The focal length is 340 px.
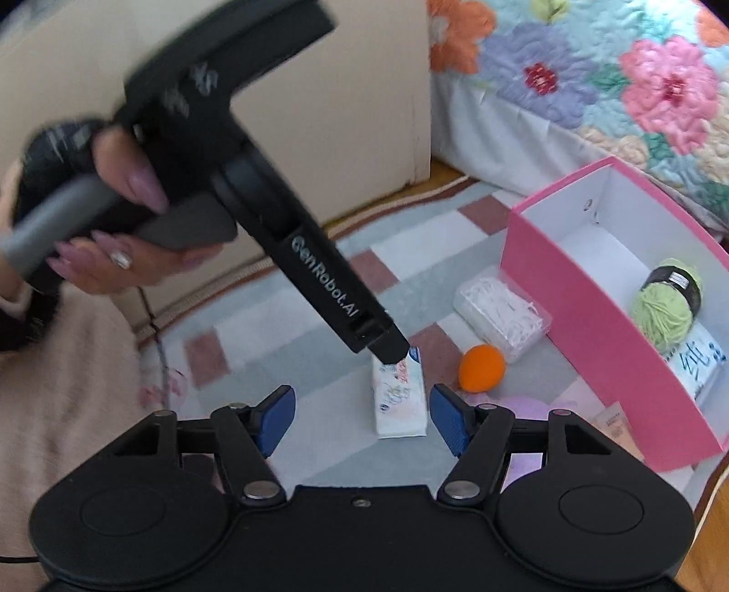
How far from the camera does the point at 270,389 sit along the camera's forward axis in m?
0.32

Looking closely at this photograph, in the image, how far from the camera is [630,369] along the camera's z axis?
211 millimetres

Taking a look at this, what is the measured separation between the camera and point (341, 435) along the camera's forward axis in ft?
0.94

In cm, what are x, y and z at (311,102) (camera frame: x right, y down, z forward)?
(-5.5, -22.9, 31.1)

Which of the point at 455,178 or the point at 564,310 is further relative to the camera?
the point at 455,178

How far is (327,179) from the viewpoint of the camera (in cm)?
39.8

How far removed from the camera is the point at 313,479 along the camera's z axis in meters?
0.27

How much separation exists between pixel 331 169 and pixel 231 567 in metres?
0.41

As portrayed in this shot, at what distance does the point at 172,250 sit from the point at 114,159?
0.178 ft

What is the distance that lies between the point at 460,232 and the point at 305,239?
0.34 m

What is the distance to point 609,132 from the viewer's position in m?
0.31

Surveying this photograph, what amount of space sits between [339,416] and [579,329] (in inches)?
9.20

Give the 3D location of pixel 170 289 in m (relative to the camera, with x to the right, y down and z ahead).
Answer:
(-0.242, -0.032, 0.376)

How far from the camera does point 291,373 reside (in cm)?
32.7

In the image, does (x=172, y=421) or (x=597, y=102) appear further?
(x=597, y=102)

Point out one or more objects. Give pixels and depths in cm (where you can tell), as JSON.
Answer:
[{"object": "floral quilt", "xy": [615, 82]}, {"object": "plush", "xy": [524, 408], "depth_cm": 24.9}]

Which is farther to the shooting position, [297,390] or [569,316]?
[297,390]

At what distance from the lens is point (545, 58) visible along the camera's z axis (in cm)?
29.0
